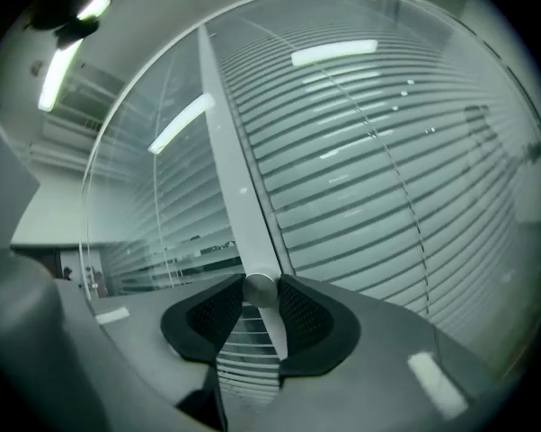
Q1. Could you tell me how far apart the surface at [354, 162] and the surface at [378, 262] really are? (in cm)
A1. My estimate is 9.9 cm.

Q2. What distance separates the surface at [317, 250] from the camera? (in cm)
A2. I'd estimate 12.3 cm.

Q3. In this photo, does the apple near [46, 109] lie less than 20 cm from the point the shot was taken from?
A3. I can't spot any apple.

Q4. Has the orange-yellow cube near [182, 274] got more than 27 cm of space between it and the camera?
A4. I can't spot any orange-yellow cube.

